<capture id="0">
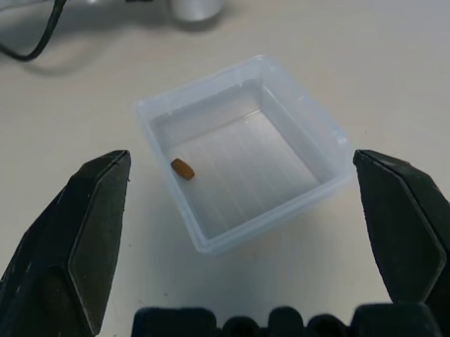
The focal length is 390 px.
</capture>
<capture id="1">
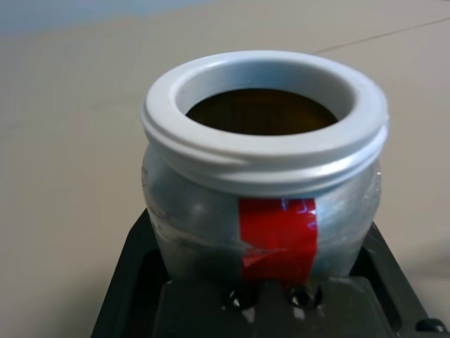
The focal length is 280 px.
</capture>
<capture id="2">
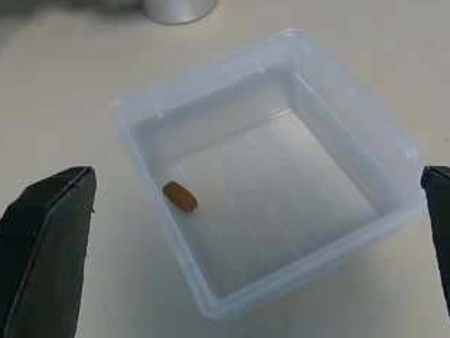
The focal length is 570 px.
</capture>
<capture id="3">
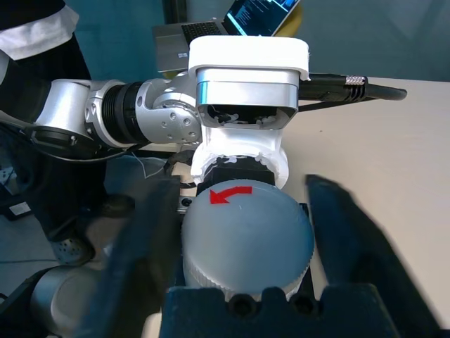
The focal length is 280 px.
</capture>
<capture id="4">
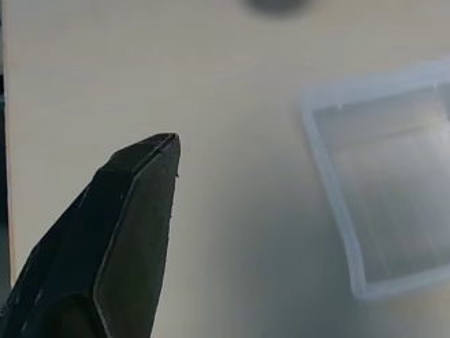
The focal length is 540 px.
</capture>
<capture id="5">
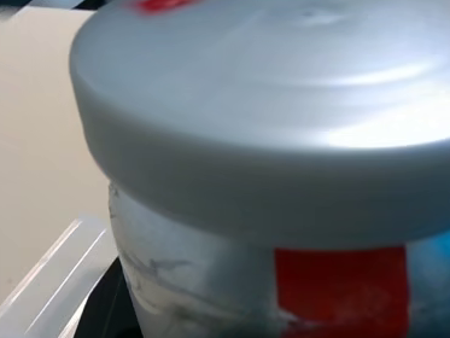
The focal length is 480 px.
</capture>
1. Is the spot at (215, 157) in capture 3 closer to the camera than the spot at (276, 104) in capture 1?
No
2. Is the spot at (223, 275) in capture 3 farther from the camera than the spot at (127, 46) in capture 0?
No
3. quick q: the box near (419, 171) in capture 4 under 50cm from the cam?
Yes
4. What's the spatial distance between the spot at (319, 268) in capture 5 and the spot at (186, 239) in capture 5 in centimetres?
2cm
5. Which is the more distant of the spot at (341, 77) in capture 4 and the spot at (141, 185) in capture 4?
The spot at (341, 77) in capture 4
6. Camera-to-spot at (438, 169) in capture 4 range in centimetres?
31cm
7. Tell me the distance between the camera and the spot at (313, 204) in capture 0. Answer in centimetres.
27cm
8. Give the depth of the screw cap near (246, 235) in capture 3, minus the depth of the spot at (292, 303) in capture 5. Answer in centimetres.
4cm
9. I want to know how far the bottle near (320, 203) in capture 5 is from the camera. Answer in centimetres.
5cm
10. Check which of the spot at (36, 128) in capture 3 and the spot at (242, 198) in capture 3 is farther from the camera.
The spot at (36, 128) in capture 3
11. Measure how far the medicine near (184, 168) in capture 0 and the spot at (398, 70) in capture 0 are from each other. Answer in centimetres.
21cm
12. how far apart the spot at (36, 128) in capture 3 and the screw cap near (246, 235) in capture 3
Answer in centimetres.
28cm
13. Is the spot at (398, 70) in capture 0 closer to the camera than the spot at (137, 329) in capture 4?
No
